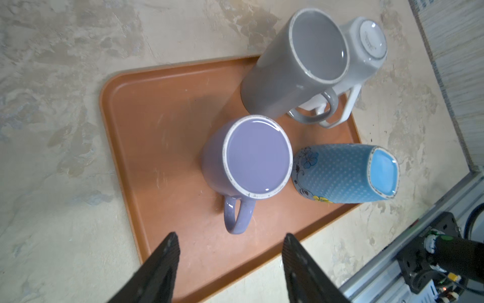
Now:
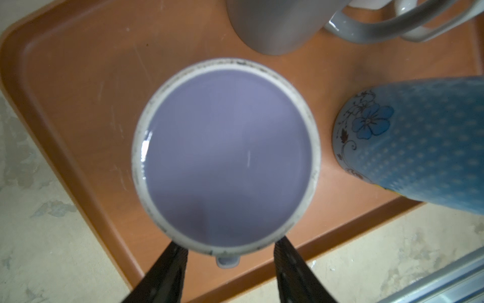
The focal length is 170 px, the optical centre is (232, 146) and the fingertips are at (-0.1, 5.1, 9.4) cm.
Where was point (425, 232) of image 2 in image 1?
[345, 242]
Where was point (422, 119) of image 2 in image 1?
[331, 159]
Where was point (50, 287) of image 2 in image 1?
[52, 280]
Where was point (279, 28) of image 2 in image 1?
[269, 109]
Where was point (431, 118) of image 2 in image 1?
[334, 159]
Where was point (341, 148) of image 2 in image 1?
[296, 175]
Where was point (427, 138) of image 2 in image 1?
[334, 167]
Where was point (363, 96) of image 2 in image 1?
[305, 149]
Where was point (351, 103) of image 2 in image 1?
[300, 152]
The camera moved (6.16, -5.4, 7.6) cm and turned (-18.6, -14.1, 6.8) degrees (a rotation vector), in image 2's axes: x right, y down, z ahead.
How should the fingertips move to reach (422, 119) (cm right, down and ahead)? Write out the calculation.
In image 1: (331, 159)
Lens distortion: small, but non-square pixels can throw off triangulation
Estimated depth ≈ 9.3 cm
Right of the camera = (x − centre x) × depth / focal length = (422 − 232) × 9.3 / 170 = 10.4 cm
Down from the camera = (y − centre y) × depth / focal length = (119 − 146) × 9.3 / 170 = -1.5 cm
From the fingertips = (right, down, depth) − fingertips = (10.4, -1.5, 9.3) − (-0.1, 5.1, 9.4) = (10.5, -6.6, -0.1) cm
Would closing now pinch that exact spot? no
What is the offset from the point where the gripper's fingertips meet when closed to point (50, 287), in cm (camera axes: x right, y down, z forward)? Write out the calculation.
In image 1: (52, 280)
Lens distortion: small
Without the rotation = (52, 280) rotated by (18.6, 14.1, -6.8) degrees = (151, 205)
Parallax in x = 151 − 50 = 101 px
Pixels from centre = 151 − 232 = -81 px
Depth = (focal length × move right − pixels from centre × move ahead) / parallax = (170 × 6.16 − (-81) × 7.6) / 101 = (1047.2 − (-615.6)) / 101 = 1662.8 / 101 = 16.5 cm
Right of the camera ≈ -17.8 cm
Down from the camera ≈ 13.0 cm
From the fingertips = (right, down, depth) − fingertips = (-17.8, 13.0, 16.5) − (-0.1, 5.1, 9.4) = (-17.7, 7.9, 7.1) cm
Would closing now pinch that exact spot? no
